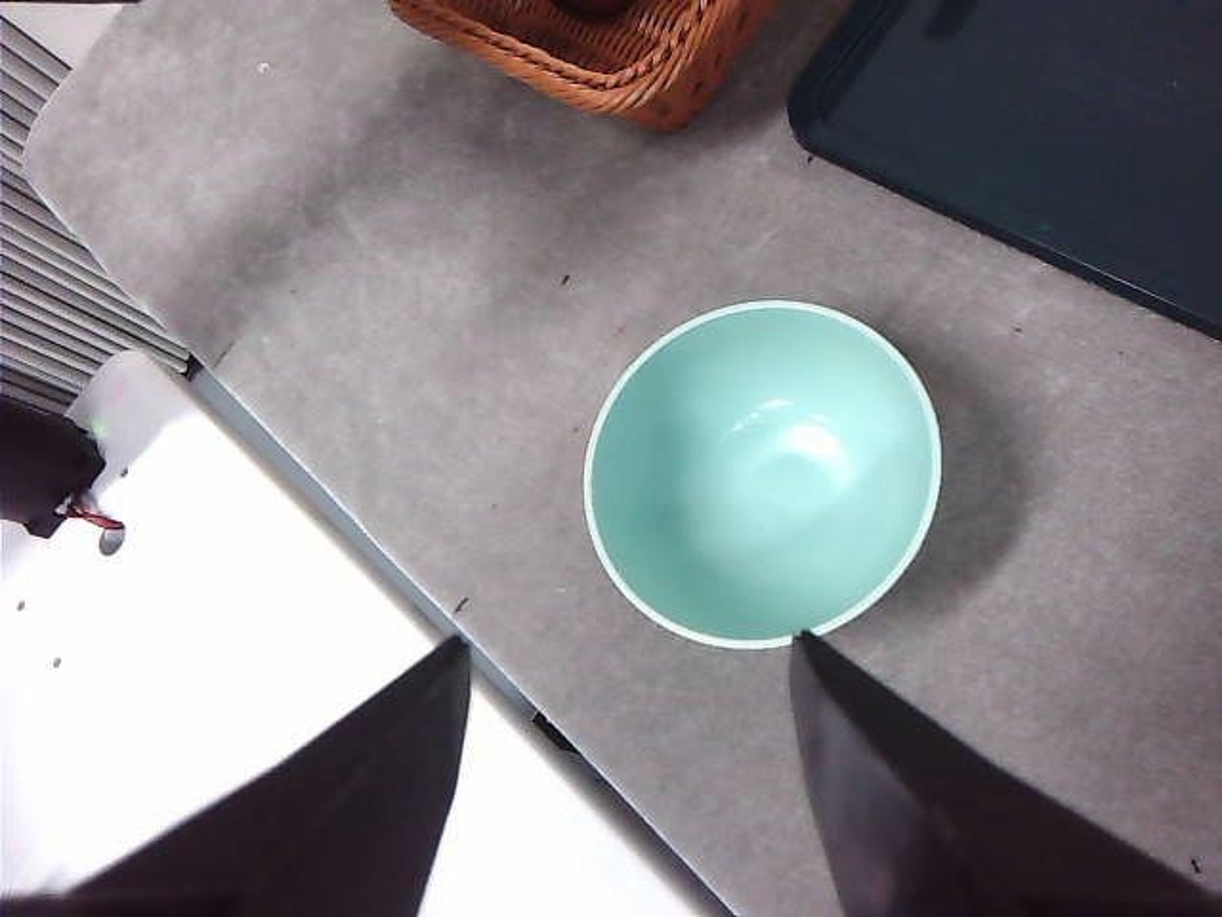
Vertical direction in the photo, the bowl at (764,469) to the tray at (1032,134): up.
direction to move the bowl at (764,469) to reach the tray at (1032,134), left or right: right
